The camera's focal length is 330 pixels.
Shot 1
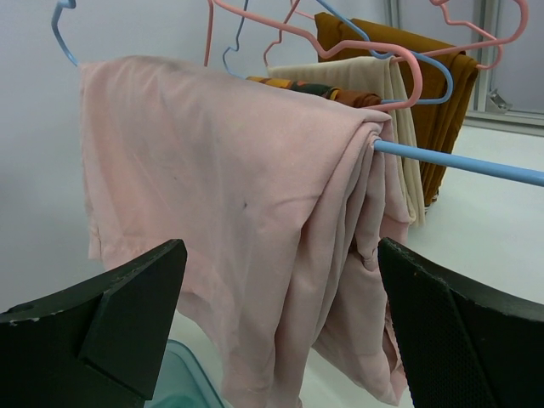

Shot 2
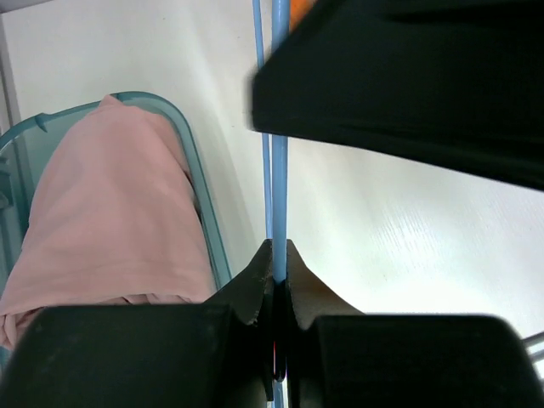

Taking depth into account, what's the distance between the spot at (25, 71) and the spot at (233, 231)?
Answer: about 41.1 cm
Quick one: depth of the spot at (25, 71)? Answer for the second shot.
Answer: about 50.7 cm
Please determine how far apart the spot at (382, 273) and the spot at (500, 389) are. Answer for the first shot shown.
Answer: about 7.5 cm
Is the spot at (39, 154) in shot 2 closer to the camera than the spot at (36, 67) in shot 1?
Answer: yes
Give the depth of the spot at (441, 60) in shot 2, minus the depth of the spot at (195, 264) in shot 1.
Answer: -16.2 cm
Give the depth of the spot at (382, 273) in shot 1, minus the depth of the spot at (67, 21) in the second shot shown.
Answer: -38.5 cm
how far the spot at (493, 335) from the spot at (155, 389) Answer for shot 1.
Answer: about 49.6 cm
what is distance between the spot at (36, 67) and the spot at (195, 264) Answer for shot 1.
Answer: about 49.3 cm
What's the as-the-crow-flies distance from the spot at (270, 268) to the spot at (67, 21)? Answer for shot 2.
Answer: about 62.0 cm
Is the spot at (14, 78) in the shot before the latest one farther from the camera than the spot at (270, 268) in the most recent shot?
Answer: yes
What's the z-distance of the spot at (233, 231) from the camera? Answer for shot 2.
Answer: about 45.3 cm
